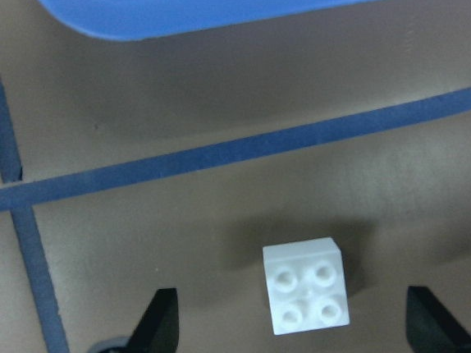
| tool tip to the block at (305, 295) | 0.6 cm |
